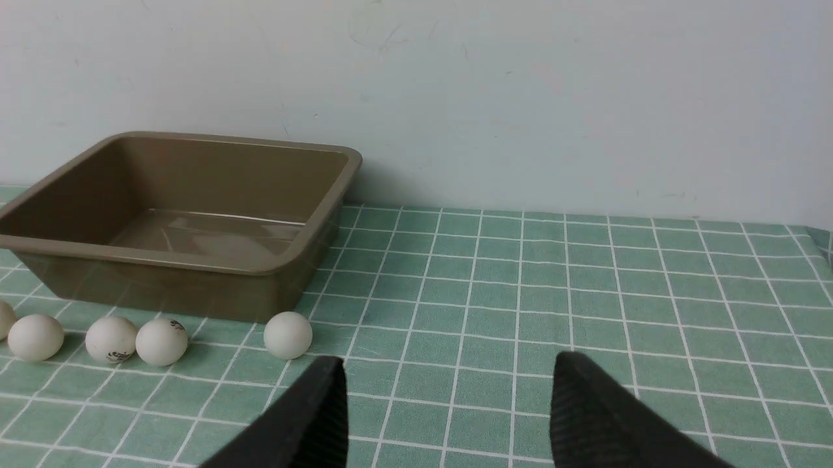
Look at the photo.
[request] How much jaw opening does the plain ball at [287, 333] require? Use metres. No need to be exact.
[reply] Just about 0.04 metres.
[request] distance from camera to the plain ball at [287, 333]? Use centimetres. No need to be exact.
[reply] Looks like 49 centimetres.
